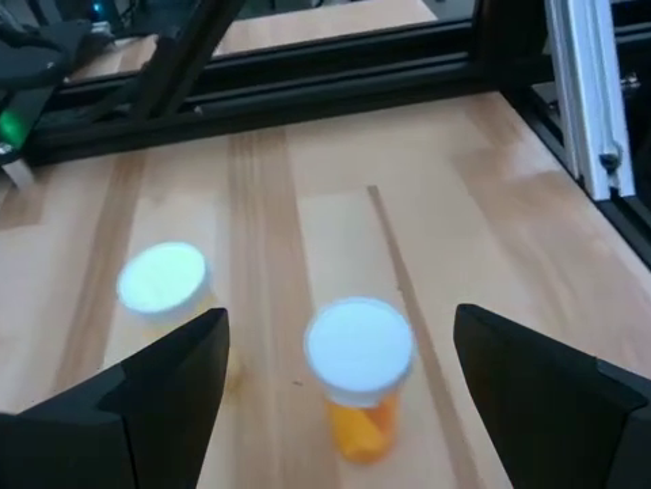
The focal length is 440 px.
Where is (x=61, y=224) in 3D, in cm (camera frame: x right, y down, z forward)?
(-14.9, -1.1, 23.8)

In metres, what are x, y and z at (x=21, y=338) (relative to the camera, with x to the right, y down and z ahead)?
(-0.137, 0.042, 0.188)

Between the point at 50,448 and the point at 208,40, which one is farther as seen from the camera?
the point at 208,40

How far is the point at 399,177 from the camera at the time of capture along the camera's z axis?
24.5cm

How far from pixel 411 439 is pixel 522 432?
3.04 inches

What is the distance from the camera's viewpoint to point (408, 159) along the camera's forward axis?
0.255 metres

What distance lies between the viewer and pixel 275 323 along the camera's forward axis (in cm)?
18.5

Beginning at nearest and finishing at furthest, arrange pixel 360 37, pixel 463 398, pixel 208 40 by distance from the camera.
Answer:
pixel 463 398
pixel 208 40
pixel 360 37

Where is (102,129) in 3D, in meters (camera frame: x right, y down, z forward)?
(-0.141, -0.072, 0.268)

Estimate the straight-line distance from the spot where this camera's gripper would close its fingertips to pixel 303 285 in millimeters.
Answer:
89

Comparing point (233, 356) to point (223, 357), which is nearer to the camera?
point (223, 357)

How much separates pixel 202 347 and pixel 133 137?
23.5 cm

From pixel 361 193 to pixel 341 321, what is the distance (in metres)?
0.134

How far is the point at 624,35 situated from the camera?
0.954 feet

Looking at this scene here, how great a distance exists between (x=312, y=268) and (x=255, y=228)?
0.134 feet

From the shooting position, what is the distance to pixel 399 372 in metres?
0.104

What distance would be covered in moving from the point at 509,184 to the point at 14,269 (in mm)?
262

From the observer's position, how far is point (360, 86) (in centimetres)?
28.2

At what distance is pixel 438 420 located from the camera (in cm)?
15.4

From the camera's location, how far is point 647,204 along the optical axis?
37.4 cm

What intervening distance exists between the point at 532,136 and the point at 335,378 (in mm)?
217

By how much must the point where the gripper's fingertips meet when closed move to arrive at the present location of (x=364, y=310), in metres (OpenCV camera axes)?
(0.007, -0.003, 0.004)

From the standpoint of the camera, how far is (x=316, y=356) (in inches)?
4.22

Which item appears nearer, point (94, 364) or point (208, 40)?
point (94, 364)

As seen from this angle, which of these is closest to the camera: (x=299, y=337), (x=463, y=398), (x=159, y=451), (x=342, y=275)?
(x=159, y=451)

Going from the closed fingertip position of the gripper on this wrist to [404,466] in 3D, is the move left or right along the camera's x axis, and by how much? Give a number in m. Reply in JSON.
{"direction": "right", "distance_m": 0.023}

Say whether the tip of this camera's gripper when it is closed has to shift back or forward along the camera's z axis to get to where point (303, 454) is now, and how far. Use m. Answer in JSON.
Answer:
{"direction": "forward", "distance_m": 0.039}
